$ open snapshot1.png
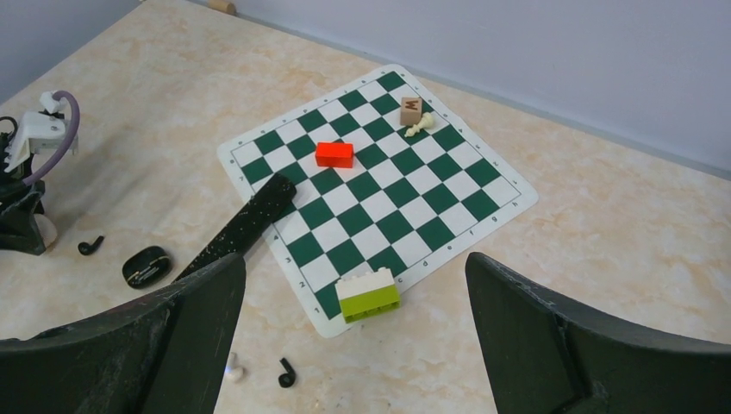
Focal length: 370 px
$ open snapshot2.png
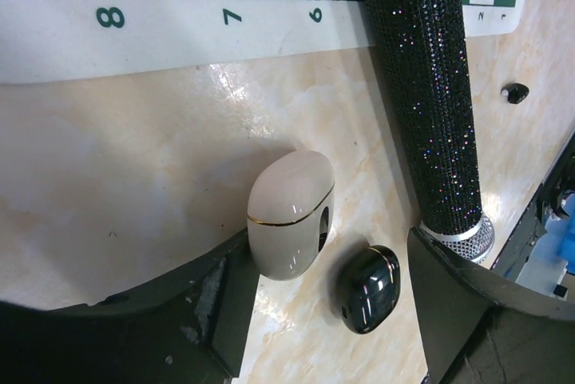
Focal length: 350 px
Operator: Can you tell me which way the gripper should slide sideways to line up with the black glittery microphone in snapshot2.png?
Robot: Right
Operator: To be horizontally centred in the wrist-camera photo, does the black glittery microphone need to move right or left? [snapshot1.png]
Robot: Right
